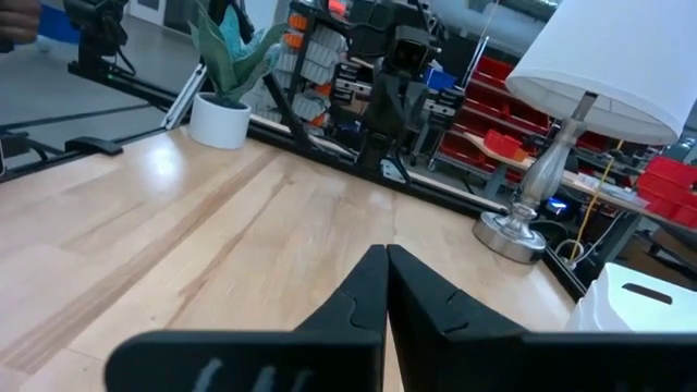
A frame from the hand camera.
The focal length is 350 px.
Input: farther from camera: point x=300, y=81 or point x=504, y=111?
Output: Point x=504, y=111
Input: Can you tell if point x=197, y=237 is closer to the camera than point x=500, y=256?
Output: Yes
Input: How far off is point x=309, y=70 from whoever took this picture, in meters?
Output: Roughly 2.57 m
